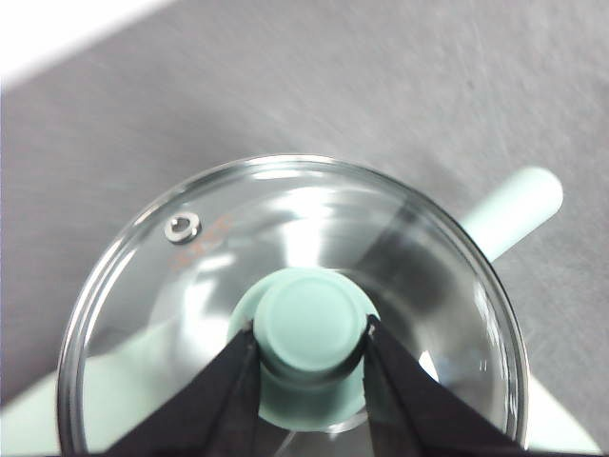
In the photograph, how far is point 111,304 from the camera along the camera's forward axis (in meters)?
0.154

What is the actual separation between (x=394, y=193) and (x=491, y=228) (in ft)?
0.269

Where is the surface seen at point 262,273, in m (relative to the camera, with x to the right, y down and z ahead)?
(-0.020, 0.018, 0.174)

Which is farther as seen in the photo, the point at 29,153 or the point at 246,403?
the point at 29,153

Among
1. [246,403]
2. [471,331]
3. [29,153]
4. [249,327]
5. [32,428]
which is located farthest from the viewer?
[29,153]

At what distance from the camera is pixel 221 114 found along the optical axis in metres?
0.405

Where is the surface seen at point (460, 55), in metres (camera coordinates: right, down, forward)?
(0.148, -0.174, 0.435)

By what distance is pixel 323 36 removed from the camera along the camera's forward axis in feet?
1.459

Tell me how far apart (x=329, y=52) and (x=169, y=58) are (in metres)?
0.159

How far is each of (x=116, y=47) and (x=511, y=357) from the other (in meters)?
0.450

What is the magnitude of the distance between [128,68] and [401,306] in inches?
14.95

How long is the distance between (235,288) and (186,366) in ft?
0.114

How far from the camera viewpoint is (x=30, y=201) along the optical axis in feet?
1.203

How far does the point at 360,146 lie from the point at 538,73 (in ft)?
0.644

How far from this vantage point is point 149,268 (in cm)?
16.2

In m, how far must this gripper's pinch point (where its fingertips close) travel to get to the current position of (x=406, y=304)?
0.064

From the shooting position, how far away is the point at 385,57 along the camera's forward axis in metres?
0.434

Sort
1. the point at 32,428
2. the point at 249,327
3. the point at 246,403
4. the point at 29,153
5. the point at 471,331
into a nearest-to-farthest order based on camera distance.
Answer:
the point at 246,403 < the point at 249,327 < the point at 471,331 < the point at 32,428 < the point at 29,153

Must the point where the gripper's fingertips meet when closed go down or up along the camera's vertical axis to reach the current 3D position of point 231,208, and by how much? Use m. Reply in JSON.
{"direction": "up", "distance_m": 0.038}

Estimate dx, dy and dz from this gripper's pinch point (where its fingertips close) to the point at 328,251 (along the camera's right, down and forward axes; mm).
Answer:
(6, -20, 55)

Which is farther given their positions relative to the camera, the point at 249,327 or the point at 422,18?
the point at 422,18

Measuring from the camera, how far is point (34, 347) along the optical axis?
31.9 cm

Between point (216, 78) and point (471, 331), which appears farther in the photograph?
point (216, 78)

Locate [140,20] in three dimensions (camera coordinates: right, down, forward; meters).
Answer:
(-0.178, -0.217, 0.451)

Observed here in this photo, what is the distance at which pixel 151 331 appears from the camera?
16.2 cm

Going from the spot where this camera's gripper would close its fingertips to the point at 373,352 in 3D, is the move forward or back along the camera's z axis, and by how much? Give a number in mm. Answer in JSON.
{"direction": "back", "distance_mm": 25}

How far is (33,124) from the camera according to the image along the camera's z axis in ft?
1.308
